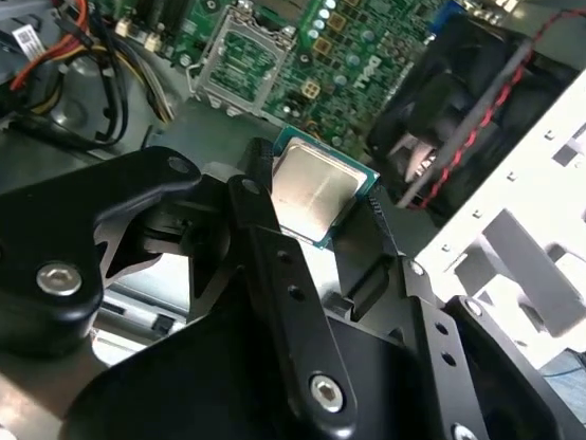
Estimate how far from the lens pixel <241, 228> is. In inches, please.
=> 4 in
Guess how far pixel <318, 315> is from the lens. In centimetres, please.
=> 8 cm
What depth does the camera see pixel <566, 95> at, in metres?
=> 0.17 m
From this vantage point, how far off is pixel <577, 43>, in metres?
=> 0.18 m
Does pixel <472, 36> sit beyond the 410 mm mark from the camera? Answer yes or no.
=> no
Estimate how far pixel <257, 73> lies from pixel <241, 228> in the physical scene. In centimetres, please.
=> 24 cm
